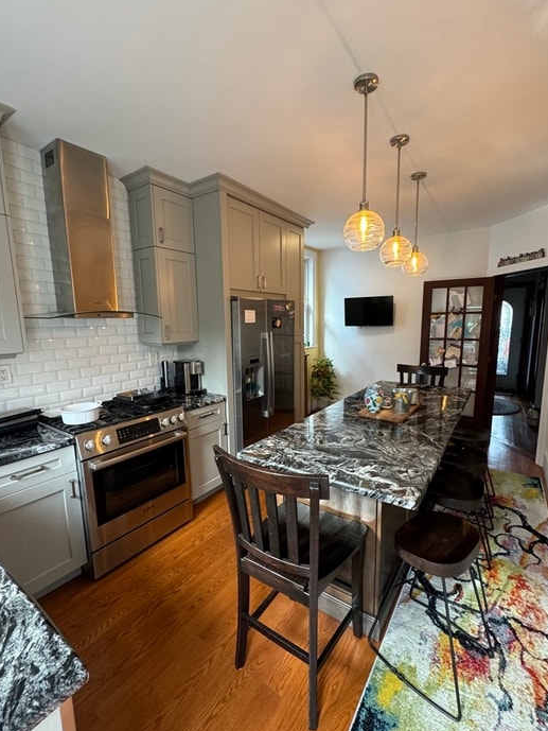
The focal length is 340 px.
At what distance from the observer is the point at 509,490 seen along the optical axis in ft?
9.75

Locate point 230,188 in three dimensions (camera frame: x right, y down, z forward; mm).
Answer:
(-350, -1449, 2851)

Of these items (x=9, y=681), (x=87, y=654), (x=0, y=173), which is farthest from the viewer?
(x=0, y=173)

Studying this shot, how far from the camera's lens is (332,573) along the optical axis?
131 centimetres

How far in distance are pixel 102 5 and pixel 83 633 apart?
2.75 meters

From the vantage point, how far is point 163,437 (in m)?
2.39

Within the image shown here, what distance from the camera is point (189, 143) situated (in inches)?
89.0

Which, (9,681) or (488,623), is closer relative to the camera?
(9,681)

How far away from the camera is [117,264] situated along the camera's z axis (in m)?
2.82

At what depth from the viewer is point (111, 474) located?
2135mm

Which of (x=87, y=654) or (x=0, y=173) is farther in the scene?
(x=0, y=173)

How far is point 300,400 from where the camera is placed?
12.7 ft

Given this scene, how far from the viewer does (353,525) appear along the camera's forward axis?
1.58 meters

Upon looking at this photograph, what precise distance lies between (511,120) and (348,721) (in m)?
3.14

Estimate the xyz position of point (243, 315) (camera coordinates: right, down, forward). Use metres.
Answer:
(-0.25, -0.42, 2.93)

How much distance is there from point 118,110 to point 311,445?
6.90ft

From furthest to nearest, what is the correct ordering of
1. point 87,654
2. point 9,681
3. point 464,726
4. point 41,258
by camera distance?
1. point 41,258
2. point 87,654
3. point 464,726
4. point 9,681

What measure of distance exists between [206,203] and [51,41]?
1.45m

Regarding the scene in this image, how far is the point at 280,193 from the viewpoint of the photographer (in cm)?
310

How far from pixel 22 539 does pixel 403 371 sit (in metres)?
3.31

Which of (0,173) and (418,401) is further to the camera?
(418,401)

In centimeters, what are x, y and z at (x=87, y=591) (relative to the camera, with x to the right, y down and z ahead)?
(-109, 133, 202)

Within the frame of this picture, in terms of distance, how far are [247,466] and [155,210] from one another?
235 centimetres
